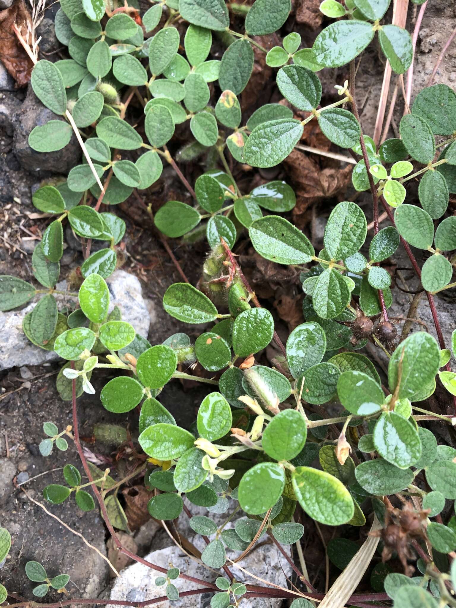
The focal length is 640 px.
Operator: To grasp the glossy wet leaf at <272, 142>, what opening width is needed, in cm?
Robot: 1.3 cm.
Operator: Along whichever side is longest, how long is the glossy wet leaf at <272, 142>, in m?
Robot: 0.021 m.
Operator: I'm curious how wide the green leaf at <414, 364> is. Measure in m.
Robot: 0.013 m.
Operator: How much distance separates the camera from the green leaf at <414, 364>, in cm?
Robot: 17.1 cm.
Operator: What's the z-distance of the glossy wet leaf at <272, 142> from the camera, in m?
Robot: 0.202 m.
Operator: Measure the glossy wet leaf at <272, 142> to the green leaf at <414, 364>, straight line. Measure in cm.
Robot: 8.3 cm.
